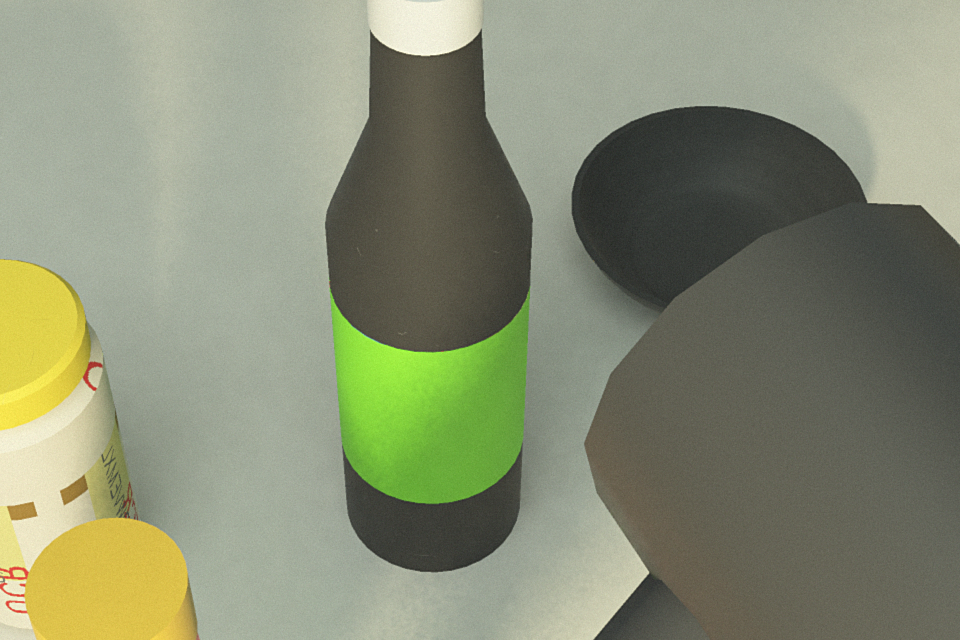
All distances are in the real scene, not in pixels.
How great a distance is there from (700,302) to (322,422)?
0.397 m

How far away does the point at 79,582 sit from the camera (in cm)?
34.2

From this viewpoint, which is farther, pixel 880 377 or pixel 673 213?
pixel 673 213

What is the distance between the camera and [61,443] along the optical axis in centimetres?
53.3

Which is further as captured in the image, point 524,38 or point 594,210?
point 524,38

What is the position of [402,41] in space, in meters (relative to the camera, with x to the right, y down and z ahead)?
(-0.019, -0.070, 0.463)

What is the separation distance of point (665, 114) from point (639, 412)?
0.456 metres

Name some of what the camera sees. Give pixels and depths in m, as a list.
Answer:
- bowl (698, 194): 0.727 m

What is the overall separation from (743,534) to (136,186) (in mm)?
512

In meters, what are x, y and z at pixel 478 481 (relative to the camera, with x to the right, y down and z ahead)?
(0.000, 0.051, 0.585)

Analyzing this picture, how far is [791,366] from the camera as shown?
0.863ft

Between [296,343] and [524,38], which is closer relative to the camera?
[296,343]

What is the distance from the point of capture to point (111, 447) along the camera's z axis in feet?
1.843

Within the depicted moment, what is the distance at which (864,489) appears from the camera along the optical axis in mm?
250

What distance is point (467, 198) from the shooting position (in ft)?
1.643

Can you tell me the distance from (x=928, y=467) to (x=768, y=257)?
4.2 cm

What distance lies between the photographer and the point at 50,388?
519 millimetres

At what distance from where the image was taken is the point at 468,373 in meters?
0.541
